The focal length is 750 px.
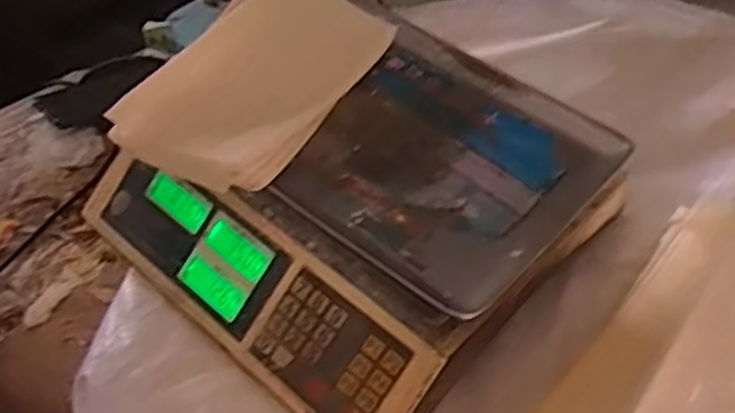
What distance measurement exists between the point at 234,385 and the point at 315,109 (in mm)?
215

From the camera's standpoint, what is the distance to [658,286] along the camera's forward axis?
566 millimetres

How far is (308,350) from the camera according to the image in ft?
1.718

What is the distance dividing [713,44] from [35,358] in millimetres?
762

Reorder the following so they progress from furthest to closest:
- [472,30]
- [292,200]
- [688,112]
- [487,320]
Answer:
1. [472,30]
2. [688,112]
3. [292,200]
4. [487,320]

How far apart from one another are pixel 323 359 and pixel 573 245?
0.704ft

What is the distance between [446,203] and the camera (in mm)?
553

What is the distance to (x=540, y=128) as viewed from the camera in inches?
24.03

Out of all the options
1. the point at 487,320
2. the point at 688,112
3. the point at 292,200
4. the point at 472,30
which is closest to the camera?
the point at 487,320

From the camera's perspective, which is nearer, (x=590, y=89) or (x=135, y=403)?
(x=135, y=403)

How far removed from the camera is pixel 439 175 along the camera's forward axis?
1.886ft

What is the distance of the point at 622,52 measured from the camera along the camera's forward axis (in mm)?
822

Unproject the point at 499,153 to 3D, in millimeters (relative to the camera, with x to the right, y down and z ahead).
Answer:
(105, -42, 594)

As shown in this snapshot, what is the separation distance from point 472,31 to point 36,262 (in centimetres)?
52.4

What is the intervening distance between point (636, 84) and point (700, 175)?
0.144 meters

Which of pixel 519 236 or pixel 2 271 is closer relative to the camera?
pixel 519 236

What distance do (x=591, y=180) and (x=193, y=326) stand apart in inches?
12.62

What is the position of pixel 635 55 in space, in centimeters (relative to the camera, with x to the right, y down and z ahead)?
(29.2, -16.5, 81.4)

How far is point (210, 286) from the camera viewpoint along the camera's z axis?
0.569 meters

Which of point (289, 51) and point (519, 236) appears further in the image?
point (289, 51)

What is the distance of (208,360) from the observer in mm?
551

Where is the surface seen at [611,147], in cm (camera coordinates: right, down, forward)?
(19.1, -4.6, 58.1)

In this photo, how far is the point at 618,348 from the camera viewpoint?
0.527 metres
